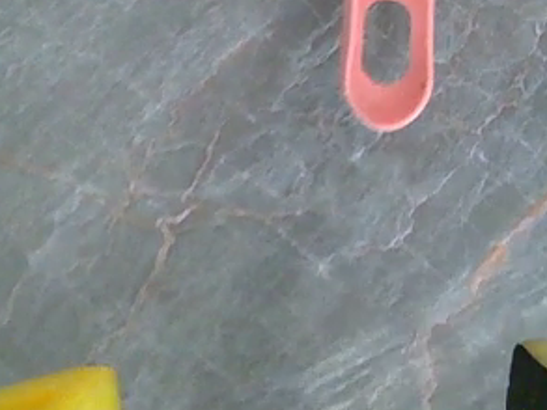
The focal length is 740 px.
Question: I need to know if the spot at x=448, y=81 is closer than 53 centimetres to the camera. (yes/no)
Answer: Yes

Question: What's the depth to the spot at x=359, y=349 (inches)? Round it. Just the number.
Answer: 10

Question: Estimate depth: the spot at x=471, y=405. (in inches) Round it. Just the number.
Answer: 10

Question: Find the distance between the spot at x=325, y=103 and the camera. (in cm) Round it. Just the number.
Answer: 23

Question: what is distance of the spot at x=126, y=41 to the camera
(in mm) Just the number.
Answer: 230

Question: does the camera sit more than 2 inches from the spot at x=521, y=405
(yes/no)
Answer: Yes

